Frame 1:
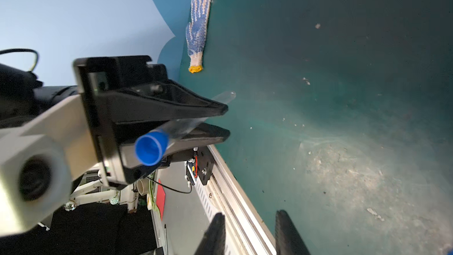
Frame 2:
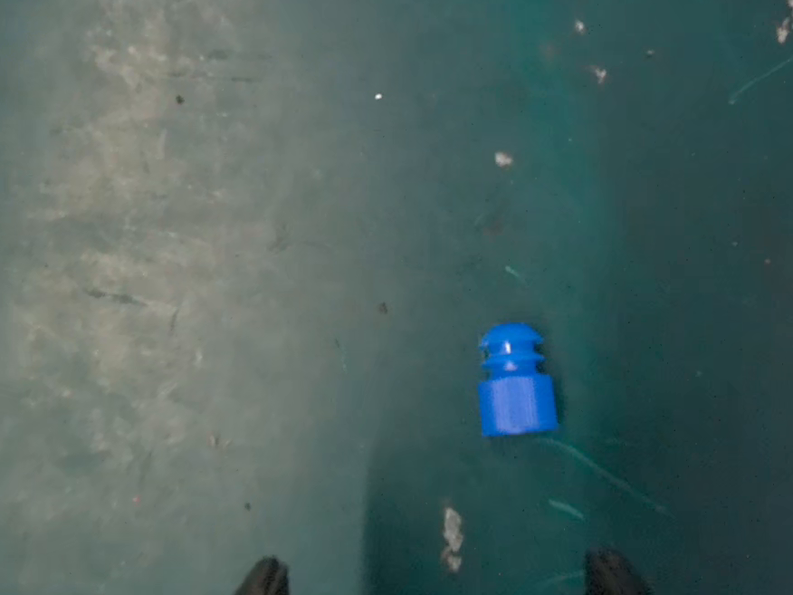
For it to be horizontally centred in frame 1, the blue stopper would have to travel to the right.
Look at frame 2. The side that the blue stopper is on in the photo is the right.
